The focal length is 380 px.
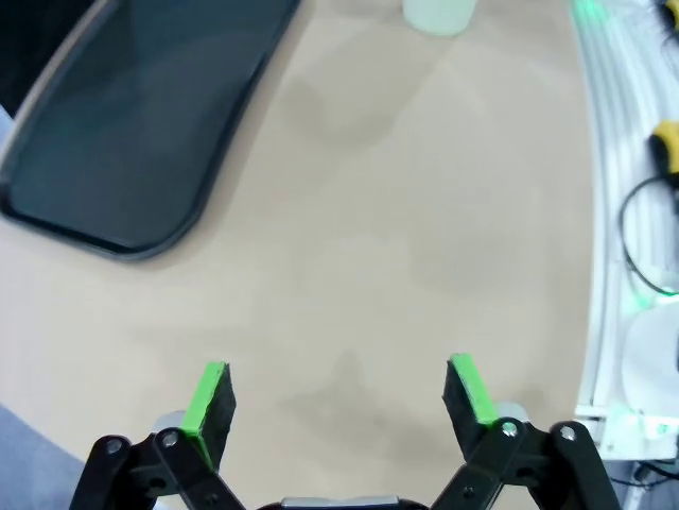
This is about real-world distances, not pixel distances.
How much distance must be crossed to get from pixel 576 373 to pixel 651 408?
0.773ft

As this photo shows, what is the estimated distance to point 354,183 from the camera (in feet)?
0.898

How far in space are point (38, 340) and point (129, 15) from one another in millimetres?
365

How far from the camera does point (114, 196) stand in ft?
0.895

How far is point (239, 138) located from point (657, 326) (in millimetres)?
467

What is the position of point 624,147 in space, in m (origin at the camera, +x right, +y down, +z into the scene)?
(0.426, -0.172, 0.442)

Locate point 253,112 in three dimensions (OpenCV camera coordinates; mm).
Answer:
(-70, -123, 292)

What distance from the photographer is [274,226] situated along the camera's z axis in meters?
0.266

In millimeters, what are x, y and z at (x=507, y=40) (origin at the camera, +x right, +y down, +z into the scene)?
(168, -220, 312)

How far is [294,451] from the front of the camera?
8.90 inches

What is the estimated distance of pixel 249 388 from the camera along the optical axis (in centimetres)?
23.8

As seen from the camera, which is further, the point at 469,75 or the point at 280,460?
the point at 469,75

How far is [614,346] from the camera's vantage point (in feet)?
1.178

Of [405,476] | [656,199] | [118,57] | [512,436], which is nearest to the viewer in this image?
[512,436]

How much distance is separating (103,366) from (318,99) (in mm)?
268

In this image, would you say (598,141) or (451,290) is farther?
(598,141)

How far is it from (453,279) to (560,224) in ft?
0.337

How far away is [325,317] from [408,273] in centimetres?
6.3

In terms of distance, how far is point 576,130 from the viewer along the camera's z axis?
11.24 inches

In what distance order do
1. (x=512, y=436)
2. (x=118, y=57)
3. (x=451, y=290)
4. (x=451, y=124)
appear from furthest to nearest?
(x=118, y=57)
(x=451, y=124)
(x=451, y=290)
(x=512, y=436)

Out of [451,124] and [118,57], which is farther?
[118,57]

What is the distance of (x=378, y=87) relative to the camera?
0.971 feet

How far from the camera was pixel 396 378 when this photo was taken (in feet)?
0.779
